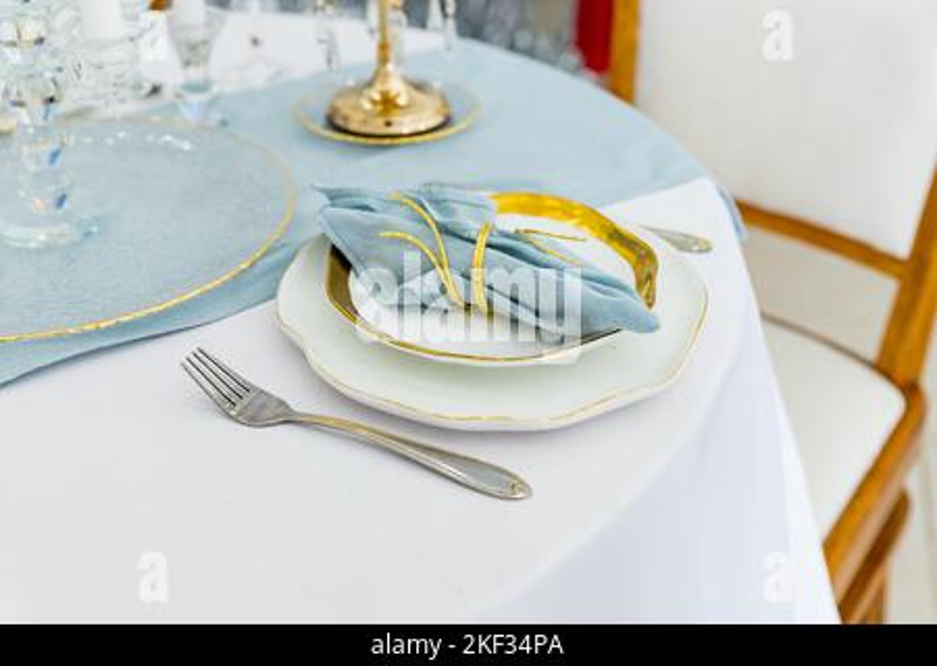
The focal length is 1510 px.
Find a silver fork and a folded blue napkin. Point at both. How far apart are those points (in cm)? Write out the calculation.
Silver fork: at (280, 411), depth: about 88.2 cm
Folded blue napkin: at (454, 252), depth: about 94.8 cm
Gap across the image: about 14.0 cm
Depth gap = 94.8 - 88.2 = 6.6 cm
Straight-line distance = sqrt(gap across the image^2 + depth gap^2) = sqrt(14.0^2 + 6.6^2) = 15.5 cm
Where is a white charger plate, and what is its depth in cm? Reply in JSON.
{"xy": [494, 388], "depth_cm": 87.8}
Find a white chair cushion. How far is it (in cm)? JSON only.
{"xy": [833, 417], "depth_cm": 137.1}
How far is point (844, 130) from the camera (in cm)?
142.4
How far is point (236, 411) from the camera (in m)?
0.884
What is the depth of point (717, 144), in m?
1.550
